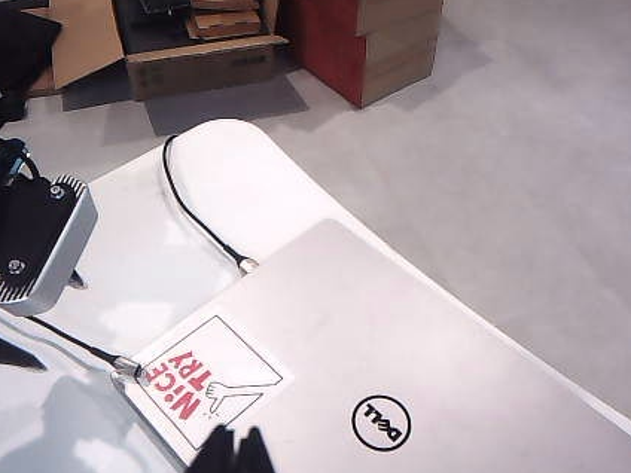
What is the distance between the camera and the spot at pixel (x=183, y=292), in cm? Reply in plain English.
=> The distance between the lens and the spot at pixel (x=183, y=292) is 56.6 cm.
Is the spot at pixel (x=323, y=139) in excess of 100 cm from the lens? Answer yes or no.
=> Yes.
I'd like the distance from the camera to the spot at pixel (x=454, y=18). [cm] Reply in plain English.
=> In this image, the depth of the spot at pixel (x=454, y=18) is roughly 219.2 cm.
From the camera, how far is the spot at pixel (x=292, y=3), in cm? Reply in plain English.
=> From where the picture was taken, the spot at pixel (x=292, y=3) is about 185.4 cm away.
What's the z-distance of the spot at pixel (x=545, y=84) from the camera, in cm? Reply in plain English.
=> In camera coordinates, the spot at pixel (x=545, y=84) has a depth of 194.5 cm.
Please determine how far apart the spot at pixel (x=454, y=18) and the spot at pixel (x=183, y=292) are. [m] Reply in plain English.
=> The spot at pixel (x=183, y=292) lies at a distance from the spot at pixel (x=454, y=18) of about 1.883 m.
